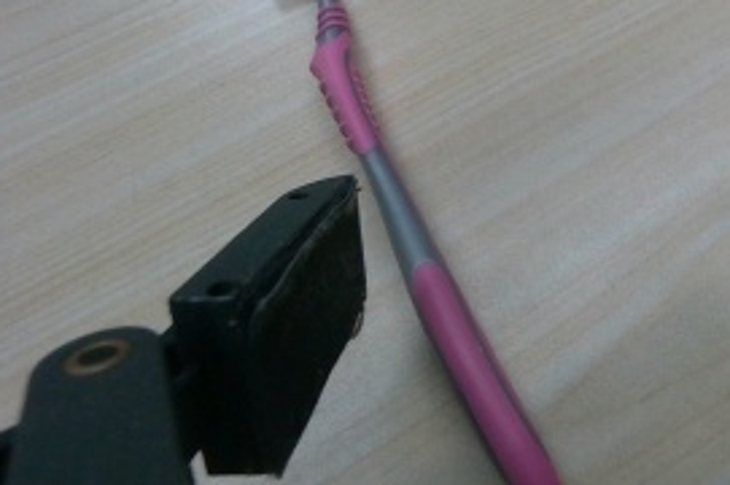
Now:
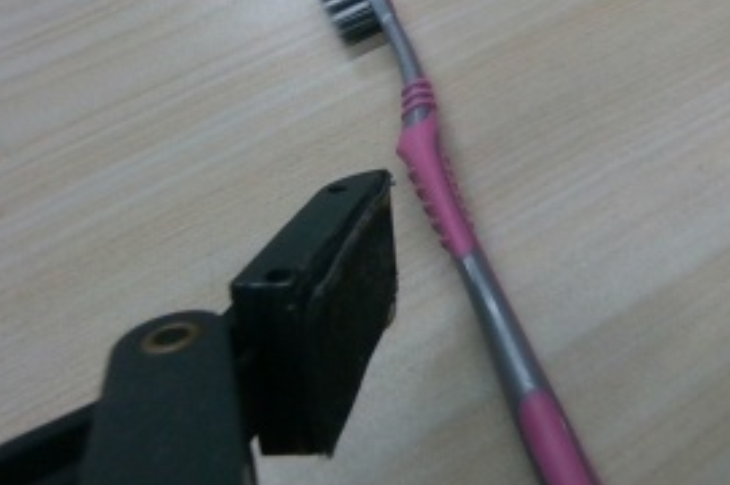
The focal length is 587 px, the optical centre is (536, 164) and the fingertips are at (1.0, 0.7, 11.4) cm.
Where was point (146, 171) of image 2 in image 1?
[73, 102]
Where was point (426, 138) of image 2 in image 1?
[337, 55]
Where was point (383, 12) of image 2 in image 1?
out of view
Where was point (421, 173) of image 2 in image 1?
[330, 84]
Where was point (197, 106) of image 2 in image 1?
[124, 43]
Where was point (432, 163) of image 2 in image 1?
[341, 74]
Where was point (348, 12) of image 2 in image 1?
out of view
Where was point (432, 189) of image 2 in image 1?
[340, 97]
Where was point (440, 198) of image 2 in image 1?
[346, 103]
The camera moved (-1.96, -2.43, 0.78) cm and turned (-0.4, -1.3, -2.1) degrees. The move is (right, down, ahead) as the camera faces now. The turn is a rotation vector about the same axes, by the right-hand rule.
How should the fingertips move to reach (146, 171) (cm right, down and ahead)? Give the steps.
In image 1: (73, 102)
Lens distortion: small
Corrected for the turn = (73, 102) rotated by (0.4, 1.3, 2.1) degrees = (96, 83)
Shift in y = 83 - 171 = -88 px
Pixels from centre = 83 - 164 = -81 px
Depth = (focal length * move down - pixels from centre * move ahead) / shift = (587 * (-2.43) - (-81) * 0.78) / (-88) = (-1426.41 - (-63.18)) / (-88) = -1363.23 / (-88) = 15.5 cm
Right of the camera = (x - centre x) * depth / focal length = (146 - 536) * 15.5 / 587 = -10.3 cm
Down from the camera = (y - centre y) * depth / focal length = (171 - 164) * 15.5 / 587 = 0.2 cm
From the fingertips = (right, down, depth) - fingertips = (-10.3, 0.2, 15.5) - (1.0, 0.7, 11.4) = (-11.3, -0.5, 4.1) cm
Between the fingers? no
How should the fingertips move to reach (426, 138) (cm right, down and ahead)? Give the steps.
In image 1: (337, 55)
Lens distortion: small
Corrected for the turn = (337, 55) rotated by (0.4, 1.3, 2.1) degrees = (356, 45)
Shift in y = 45 - 138 = -93 px
Pixels from centre = 45 - 164 = -119 px
Depth = (focal length * move down - pixels from centre * move ahead) / shift = (587 * (-2.43) - (-119) * 0.78) / (-93) = (-1426.41 - (-92.82)) / (-93) = -1333.59 / (-93) = 14.3 cm
Right of the camera = (x - centre x) * depth / focal length = (426 - 536) * 14.3 / 587 = -2.7 cm
Down from the camera = (y - centre y) * depth / focal length = (138 - 164) * 14.3 / 587 = -0.6 cm
From the fingertips = (right, down, depth) - fingertips = (-2.7, -0.6, 14.3) - (1.0, 0.7, 11.4) = (-3.7, -1.3, 2.9) cm
Between the fingers? no
